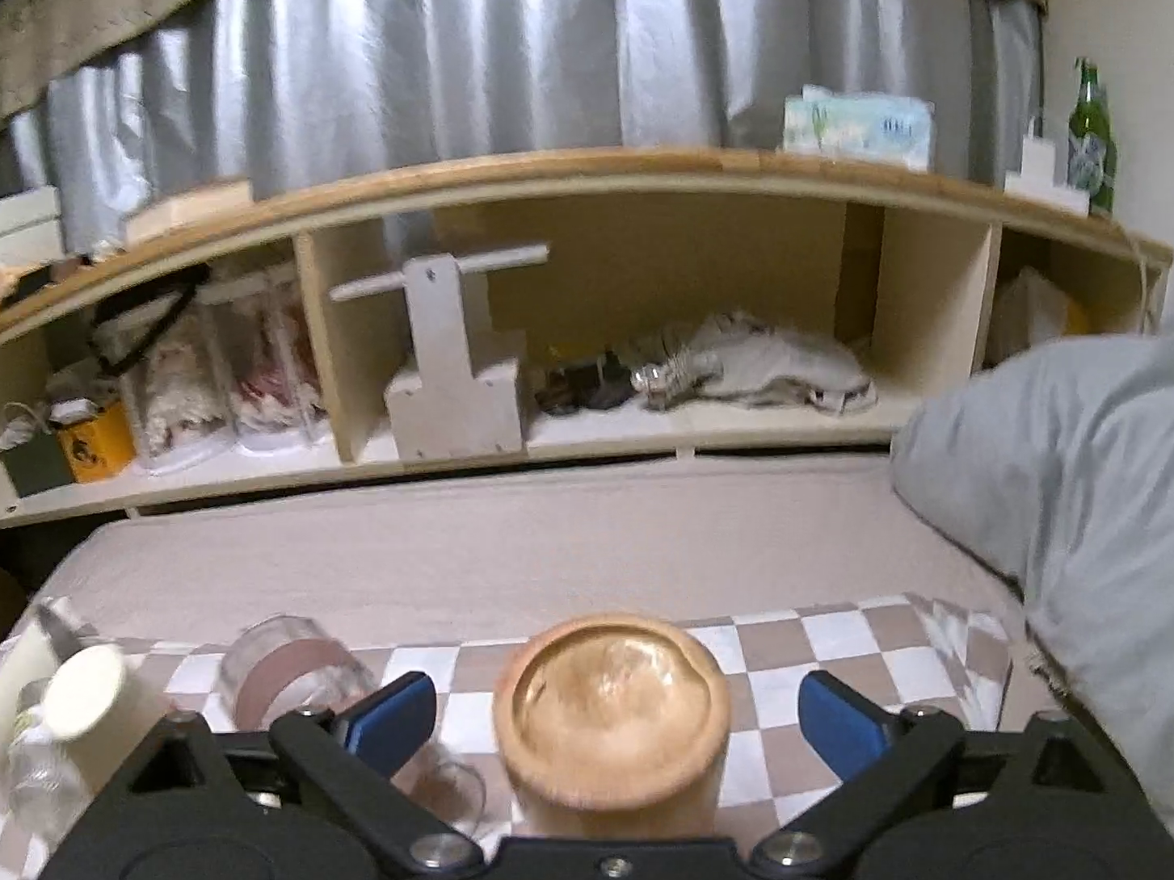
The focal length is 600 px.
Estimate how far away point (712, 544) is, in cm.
49.5
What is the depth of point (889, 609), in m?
0.34
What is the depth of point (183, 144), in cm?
60.5
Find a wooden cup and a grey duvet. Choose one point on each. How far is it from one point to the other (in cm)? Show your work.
Wooden cup: at (612, 714), depth: about 16.2 cm
Grey duvet: at (1111, 517), depth: about 32.9 cm
Offset in the image plane: about 36.3 cm
Depth offset = 32.9 - 16.2 = 16.7 cm
Total distance = sqrt(offset in the image plane^2 + depth offset^2) = sqrt(36.3^2 + 16.7^2) = 40.0 cm
